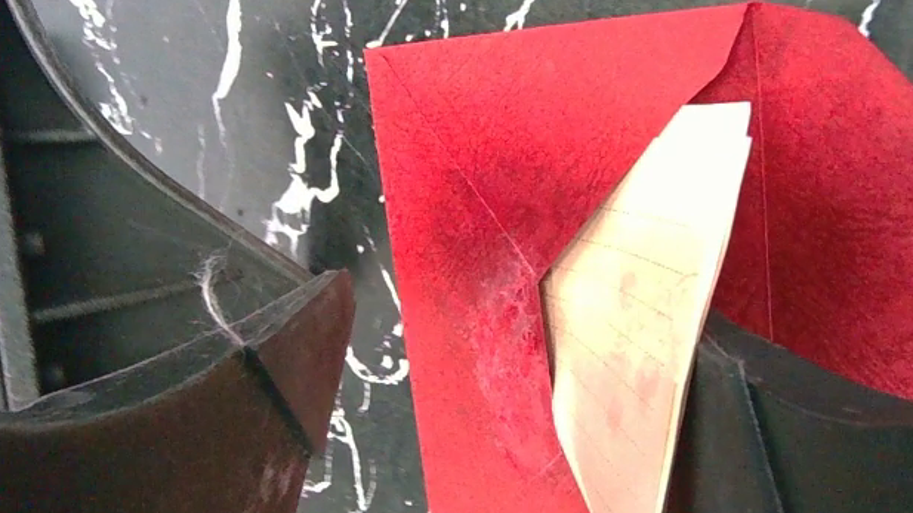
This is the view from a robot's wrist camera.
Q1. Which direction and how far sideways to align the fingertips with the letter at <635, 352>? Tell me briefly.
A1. Probably 29 mm right.

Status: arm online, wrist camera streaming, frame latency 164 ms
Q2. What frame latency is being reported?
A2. 164 ms

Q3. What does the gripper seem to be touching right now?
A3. a red envelope and its papers

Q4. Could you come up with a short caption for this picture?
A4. Opened red envelope on dark marble

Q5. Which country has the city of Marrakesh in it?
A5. Marrakesh is in Morocco.

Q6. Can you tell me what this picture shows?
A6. Dark gripper fingers reach in around an open red envelope with cream-coloured paper sticking out, lying on a black surface with white marble-like veins.

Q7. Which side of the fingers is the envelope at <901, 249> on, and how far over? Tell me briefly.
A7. 78 mm right or so.

